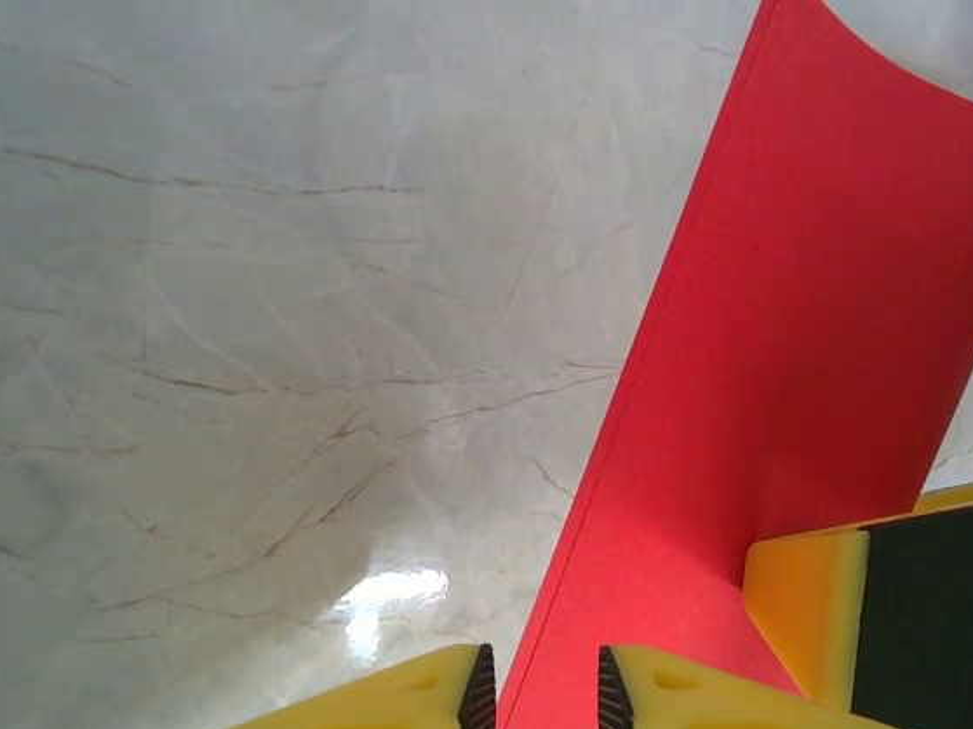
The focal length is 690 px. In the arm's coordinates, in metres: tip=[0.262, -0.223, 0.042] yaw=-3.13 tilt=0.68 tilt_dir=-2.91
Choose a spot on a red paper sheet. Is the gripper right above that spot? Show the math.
Red paper sheet: at (865, 204)
Where the gripper would land: (446, 595)
Gap right in the picture ≈ 0.108 m
Gap up in the picture ≈ 0.060 m
Picture right, in the arm's axes = (cos(yaw), sin(yaw)) = (cos(-3.13), sin(-3.13)) = (-1.000, -0.012)
Picture up, in the arm's axes = (-sin(yaw), cos(yaw)) = (0.012, -1.000)
Move = gap right × picture right + gap up × picture up = 0.108 × (-1.000, -0.012) + 0.060 × (0.012, -1.000) = (-0.107, -0.061) m
Target = tip + move = (0.262, -0.223) + (-0.107, -0.061) = (0.155, -0.284) m
Length of the move = √((-0.107)² + (-0.061)²) = 0.123 m
Lined up (within 0.02 m)? 0.123 ≥ 0.02, so no
